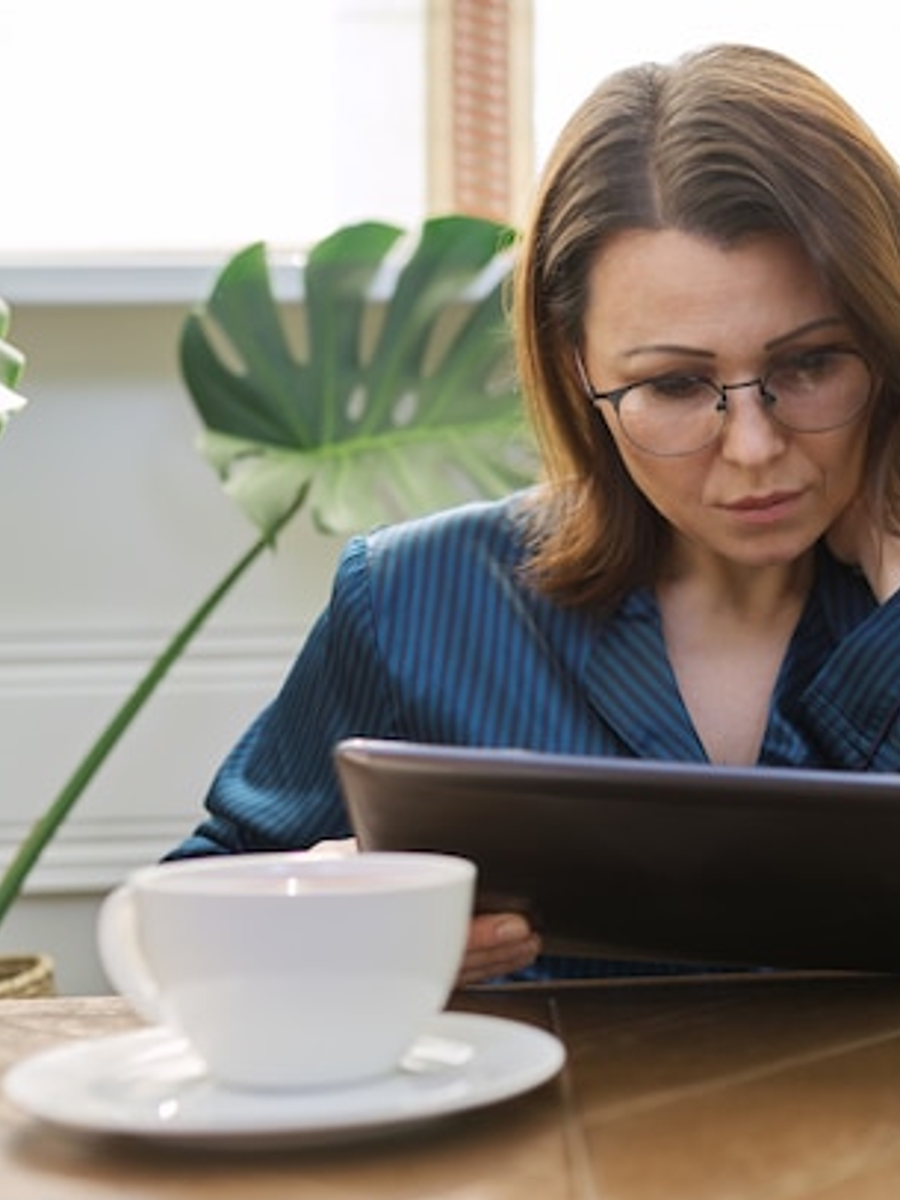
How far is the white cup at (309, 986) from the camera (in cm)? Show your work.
Edge pixels: (99, 941), (467, 941)
Physical size ≈ 11.1 cm
Apparent size = 467 - 99 = 368 px
Focal length ≈ 2070 px
Depth = focal length * physical size / apparent size = 2070 * 11.1 / 368 = 62.4 cm
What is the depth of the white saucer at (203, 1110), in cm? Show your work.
Edge pixels: (2, 1092), (563, 1068)
Physical size ≈ 17.4 cm
Apparent size = sqrt((563 - 2)^2 + (1092 - 1068)^2) = 562 px
Depth = focal length * physical size / apparent size = 2070 * 17.4 / 562 = 64.1 cm
